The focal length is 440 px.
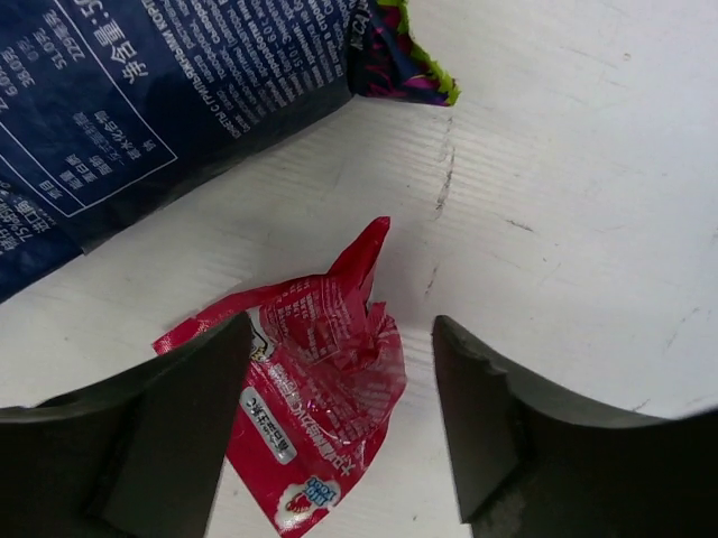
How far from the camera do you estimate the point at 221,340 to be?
11.7cm

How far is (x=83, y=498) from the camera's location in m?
0.062

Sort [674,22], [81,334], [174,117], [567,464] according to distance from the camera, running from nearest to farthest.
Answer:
[567,464], [174,117], [674,22], [81,334]

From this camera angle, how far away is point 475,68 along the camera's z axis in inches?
5.76

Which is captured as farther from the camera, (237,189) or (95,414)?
(237,189)

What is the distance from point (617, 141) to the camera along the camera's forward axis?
154 mm

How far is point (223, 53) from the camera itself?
0.095 meters

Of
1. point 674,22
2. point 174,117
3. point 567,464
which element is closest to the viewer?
point 567,464

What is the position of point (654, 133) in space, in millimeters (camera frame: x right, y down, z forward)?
(104, -50, 153)

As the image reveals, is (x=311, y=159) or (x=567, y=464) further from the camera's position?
(x=311, y=159)

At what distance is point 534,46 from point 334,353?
121mm

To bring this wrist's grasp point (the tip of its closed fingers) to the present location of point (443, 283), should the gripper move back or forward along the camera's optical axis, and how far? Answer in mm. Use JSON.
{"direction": "forward", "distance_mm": 19}

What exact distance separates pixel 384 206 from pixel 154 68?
3.41 inches

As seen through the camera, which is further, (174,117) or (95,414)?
(174,117)

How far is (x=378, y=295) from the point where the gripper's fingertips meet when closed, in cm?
2.6

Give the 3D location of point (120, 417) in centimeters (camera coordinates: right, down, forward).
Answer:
(-3.8, 2.2, 6.8)

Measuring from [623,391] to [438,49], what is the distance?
0.155 meters

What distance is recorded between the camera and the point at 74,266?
0.165 m

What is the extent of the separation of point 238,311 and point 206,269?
0.070ft

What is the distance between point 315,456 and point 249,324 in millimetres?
54

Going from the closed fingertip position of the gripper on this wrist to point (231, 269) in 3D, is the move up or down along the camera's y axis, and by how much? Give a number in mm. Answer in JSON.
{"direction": "up", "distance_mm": 19}

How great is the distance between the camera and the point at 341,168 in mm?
156

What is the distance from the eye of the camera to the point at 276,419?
16.1 cm

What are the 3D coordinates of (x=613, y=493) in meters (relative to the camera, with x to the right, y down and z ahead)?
(0.029, 0.025, 0.050)

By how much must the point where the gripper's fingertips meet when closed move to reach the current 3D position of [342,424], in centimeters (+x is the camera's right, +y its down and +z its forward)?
(0.0, 3.5, 0.3)

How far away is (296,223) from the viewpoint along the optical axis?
161 mm

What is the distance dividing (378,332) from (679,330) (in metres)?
0.124
